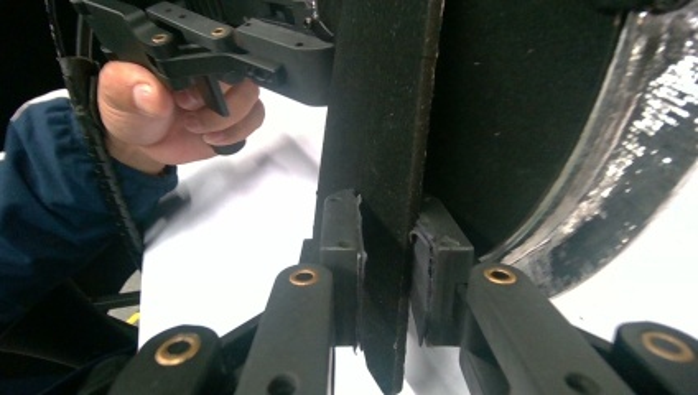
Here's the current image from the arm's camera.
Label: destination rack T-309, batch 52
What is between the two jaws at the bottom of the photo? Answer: A flat black panel is between the two jaws.
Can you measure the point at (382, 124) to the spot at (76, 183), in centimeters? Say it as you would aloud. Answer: twenty-six centimetres
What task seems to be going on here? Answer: Gripping and handling a flat black panel
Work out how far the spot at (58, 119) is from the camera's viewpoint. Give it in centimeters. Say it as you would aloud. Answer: twenty-five centimetres
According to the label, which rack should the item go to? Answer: The item should go to rack T-309.
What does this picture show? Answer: Black gripper jaws hold a flat dark panel over a white surface, while a person's hand in a dark blue sleeve holds another black gripper-like device nearby.
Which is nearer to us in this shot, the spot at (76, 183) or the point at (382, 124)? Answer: the point at (382, 124)
